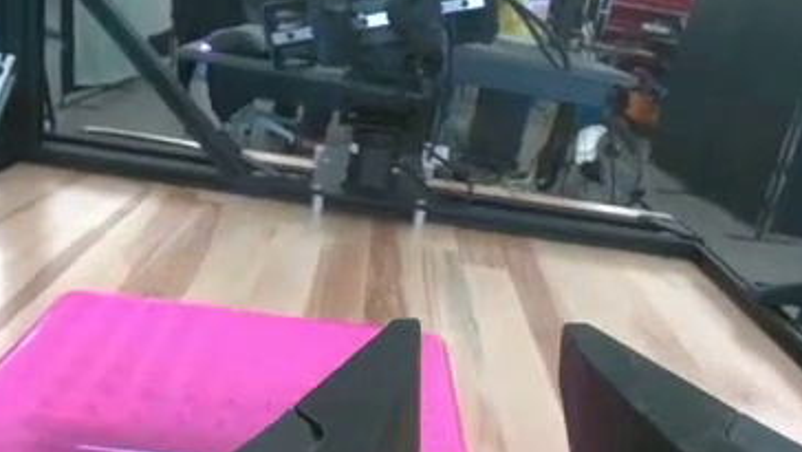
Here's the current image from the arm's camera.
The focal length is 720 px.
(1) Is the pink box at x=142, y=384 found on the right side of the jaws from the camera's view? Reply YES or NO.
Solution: NO
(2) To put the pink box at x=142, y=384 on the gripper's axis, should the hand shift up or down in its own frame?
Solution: down
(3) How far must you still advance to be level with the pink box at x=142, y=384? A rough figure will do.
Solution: 16 cm
